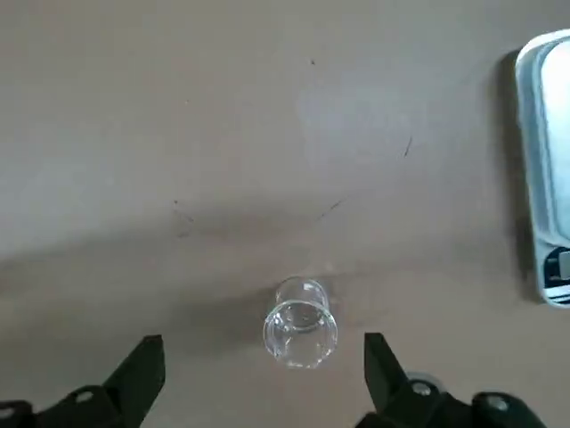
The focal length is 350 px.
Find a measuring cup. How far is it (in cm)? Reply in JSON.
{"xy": [301, 322], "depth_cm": 29.2}
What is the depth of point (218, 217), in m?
0.28
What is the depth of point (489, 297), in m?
0.29
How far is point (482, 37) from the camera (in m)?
0.26
